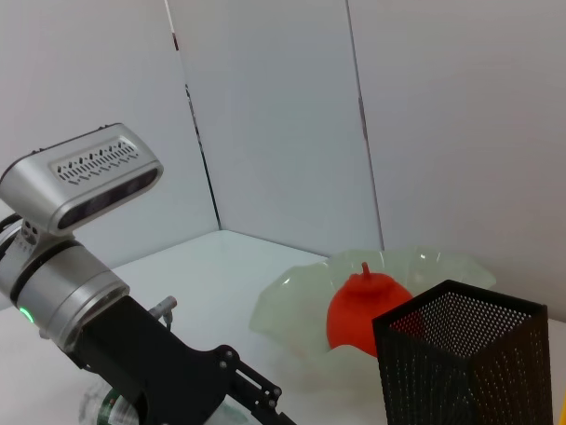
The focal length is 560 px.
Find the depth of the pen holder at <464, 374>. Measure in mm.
284 mm
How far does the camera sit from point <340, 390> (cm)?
46.7 cm
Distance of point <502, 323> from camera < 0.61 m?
yes
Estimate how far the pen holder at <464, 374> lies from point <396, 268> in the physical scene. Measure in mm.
304 mm
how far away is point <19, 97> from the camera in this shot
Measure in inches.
31.6 in
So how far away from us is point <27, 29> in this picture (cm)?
79.6 cm
